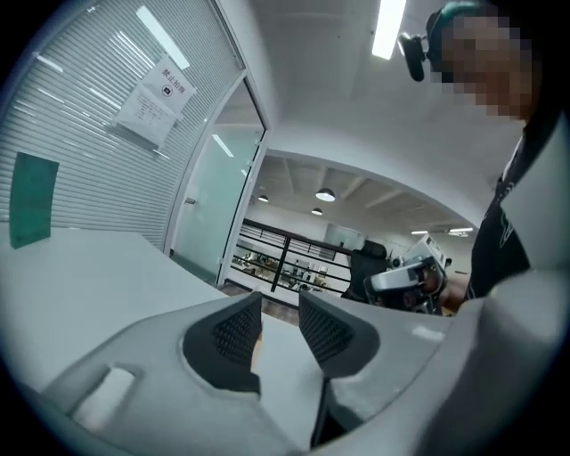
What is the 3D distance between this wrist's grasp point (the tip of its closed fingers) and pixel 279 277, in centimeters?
189.9

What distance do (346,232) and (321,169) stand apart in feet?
9.886

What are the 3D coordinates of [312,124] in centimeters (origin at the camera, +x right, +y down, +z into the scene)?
(47.6, -168.2, 188.7)

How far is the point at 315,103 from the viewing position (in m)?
1.903

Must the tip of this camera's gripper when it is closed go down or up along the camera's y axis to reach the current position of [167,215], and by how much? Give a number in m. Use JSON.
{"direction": "up", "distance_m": 0.130}

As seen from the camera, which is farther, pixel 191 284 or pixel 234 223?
pixel 234 223

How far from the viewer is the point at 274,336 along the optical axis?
11.37 inches

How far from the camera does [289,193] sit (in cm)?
579.2

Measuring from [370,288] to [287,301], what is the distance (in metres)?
1.845

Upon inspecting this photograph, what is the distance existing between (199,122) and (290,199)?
5.148 m

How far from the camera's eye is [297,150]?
187.5cm

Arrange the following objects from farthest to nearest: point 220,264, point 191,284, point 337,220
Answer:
1. point 337,220
2. point 220,264
3. point 191,284

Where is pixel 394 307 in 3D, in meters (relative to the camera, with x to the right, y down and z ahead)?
(0.171, 0.126, 0.152)

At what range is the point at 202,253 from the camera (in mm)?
1751

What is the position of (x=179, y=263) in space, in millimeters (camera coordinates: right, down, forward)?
(-1652, 595, 1791)

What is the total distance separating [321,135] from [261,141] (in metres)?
0.947

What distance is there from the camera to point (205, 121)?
791mm

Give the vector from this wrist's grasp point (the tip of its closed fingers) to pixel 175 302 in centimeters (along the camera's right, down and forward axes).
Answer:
(-28.7, 14.4, 15.3)

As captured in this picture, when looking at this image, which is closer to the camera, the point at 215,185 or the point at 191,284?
the point at 191,284

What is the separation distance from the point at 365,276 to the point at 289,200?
482.6 centimetres

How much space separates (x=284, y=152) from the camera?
6.370 feet

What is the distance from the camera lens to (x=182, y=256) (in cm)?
179.1

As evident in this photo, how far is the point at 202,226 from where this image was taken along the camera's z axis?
1770mm

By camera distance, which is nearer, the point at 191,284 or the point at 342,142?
the point at 191,284

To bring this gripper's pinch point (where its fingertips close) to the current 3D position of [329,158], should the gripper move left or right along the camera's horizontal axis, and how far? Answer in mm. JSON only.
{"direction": "right", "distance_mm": 673}

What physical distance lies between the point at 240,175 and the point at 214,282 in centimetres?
155.2

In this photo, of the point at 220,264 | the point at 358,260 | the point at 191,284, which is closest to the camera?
the point at 191,284
